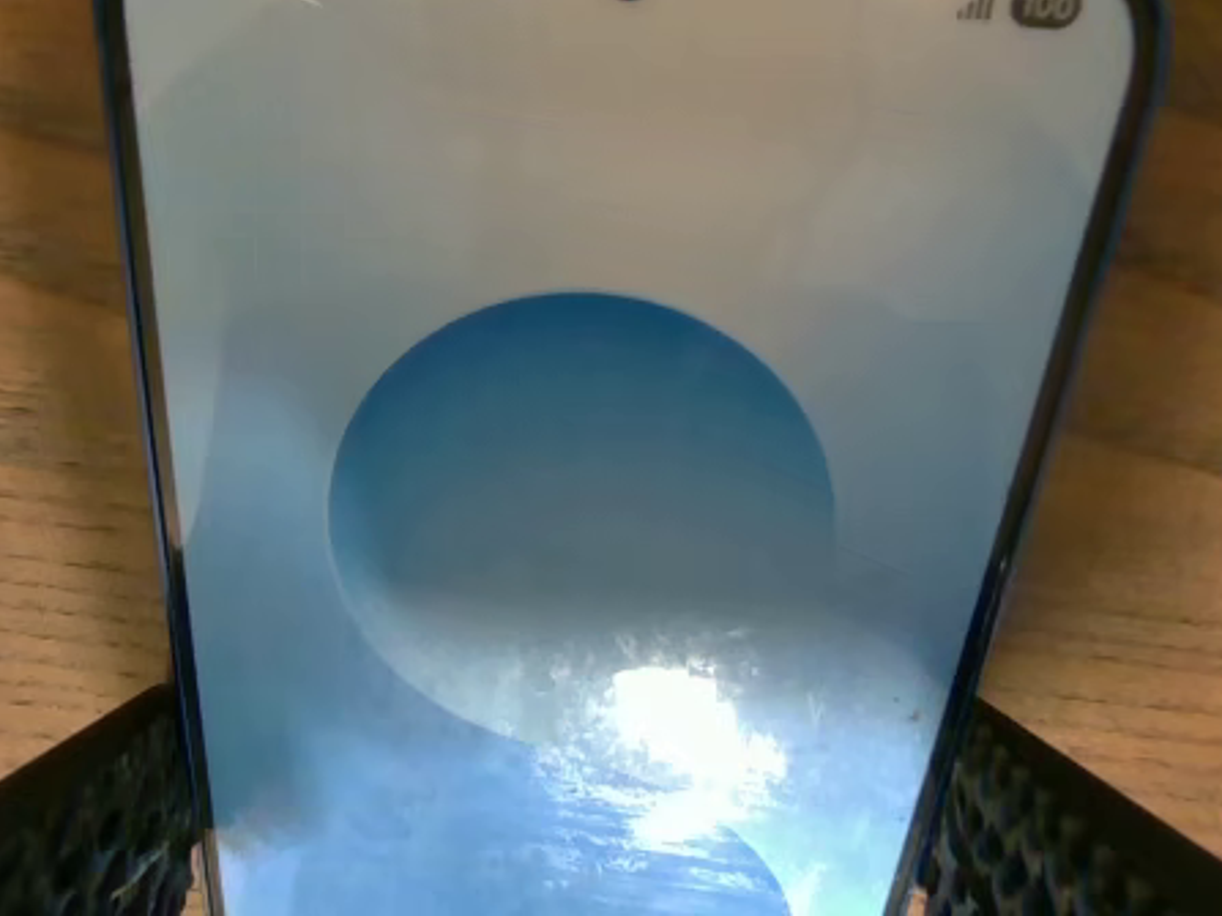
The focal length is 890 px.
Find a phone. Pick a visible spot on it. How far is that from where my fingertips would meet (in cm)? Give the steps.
Where the fingertips would meet: at (561, 739), depth ~ 9.5 cm
Phone: at (621, 214), depth ~ 6.6 cm
Forward = object depth - fingertip depth = 6.6 - 9.5 = -2.9 cm
Right of the fingertips ~ 0.5 cm
Down from the fingertips ~ -4.9 cm
Distance = sqrt(forward**2 + right**2 + down**2) = sqrt((-2.9)**2 + 0.5**2 + (-4.9)**2) = 5.7 cm
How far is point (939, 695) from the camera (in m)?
0.083
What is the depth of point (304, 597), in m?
0.079
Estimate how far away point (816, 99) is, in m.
0.063
